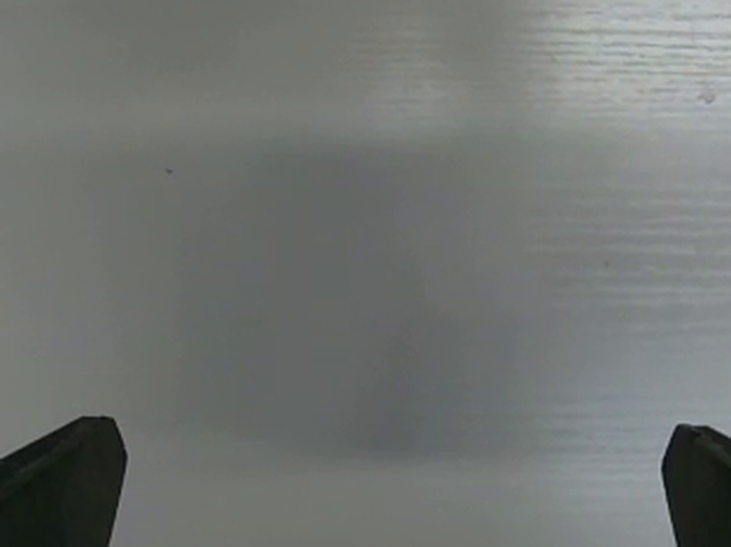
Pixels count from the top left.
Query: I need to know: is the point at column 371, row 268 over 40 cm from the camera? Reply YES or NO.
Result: NO.
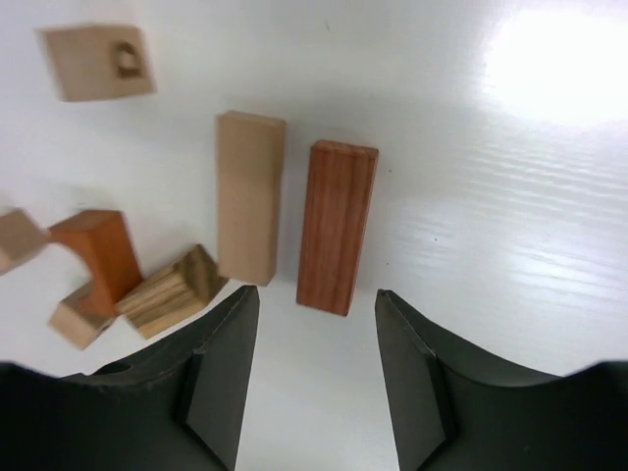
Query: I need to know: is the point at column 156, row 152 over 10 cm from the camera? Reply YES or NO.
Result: YES.
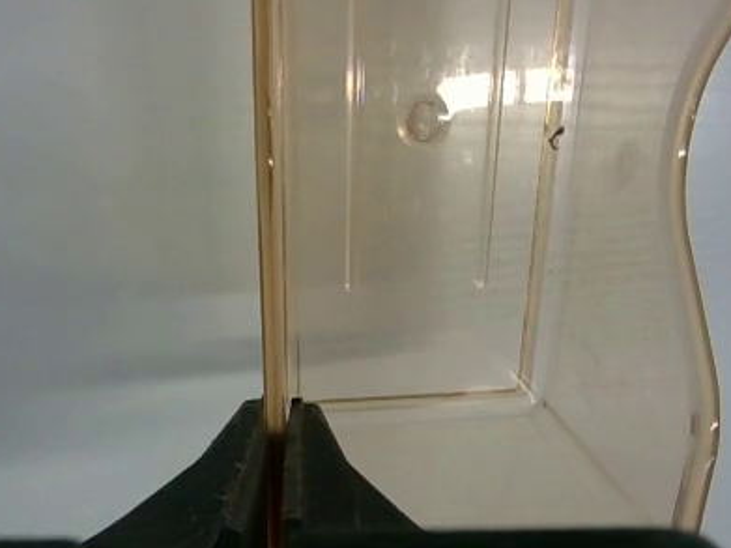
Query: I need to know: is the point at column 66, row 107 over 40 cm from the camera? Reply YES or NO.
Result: NO.
